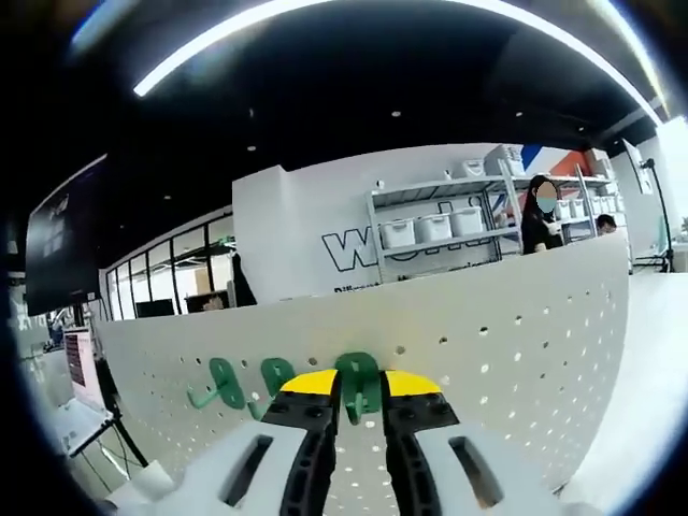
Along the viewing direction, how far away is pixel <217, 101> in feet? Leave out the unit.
4.4
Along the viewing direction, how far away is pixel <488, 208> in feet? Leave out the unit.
8.2
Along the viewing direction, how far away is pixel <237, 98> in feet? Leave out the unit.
4.6
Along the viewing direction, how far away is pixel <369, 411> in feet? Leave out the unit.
0.4
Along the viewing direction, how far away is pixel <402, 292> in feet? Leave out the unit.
0.4
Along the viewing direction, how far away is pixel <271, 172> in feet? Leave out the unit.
8.4
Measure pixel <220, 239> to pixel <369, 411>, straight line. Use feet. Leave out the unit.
13.4
